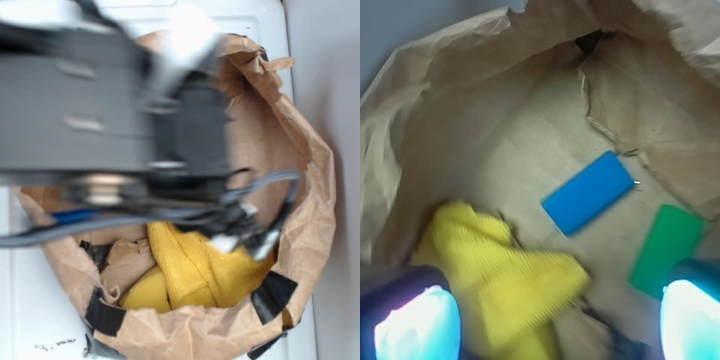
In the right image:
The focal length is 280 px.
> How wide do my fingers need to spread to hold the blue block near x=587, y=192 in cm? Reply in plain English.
About 3.1 centimeters across.
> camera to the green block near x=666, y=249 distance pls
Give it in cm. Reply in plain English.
18.4 centimeters from the camera.
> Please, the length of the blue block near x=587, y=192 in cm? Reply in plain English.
Somewhere around 6.0 centimeters.
